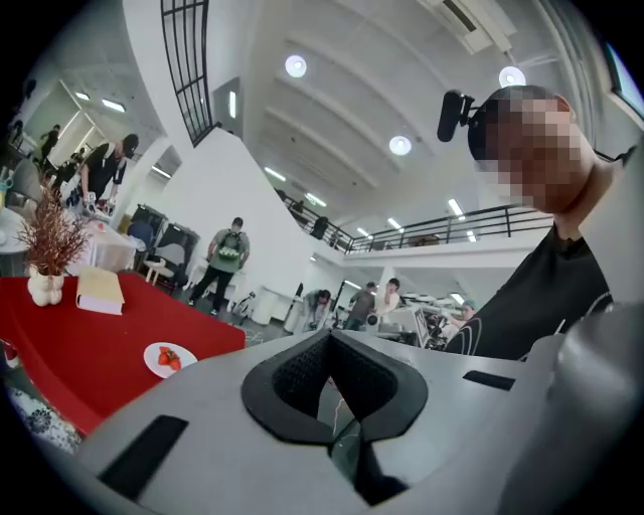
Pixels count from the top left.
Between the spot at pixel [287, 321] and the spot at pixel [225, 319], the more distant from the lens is the spot at pixel [287, 321].
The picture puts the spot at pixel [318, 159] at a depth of 17 ft.
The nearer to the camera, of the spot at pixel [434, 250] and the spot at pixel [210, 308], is the spot at pixel [210, 308].
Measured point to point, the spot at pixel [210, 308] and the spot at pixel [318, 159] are 19 ft apart.
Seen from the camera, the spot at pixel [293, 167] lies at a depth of 19 ft.
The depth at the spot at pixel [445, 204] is 15 ft.
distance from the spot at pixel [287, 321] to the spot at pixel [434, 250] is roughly 11 ft
